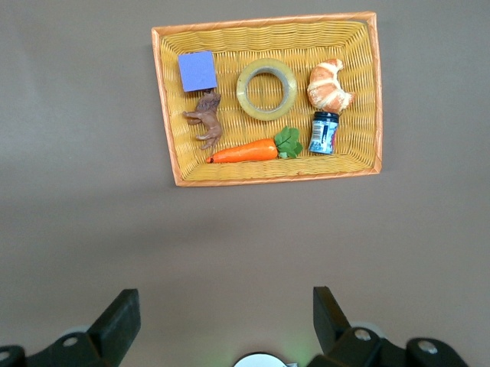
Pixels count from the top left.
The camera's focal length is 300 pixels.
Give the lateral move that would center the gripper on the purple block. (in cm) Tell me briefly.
Probably 7.2 cm left.
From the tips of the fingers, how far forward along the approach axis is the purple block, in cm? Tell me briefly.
Roughly 37.8 cm.
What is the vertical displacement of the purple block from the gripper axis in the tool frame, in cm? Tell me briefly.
About 21.5 cm up.
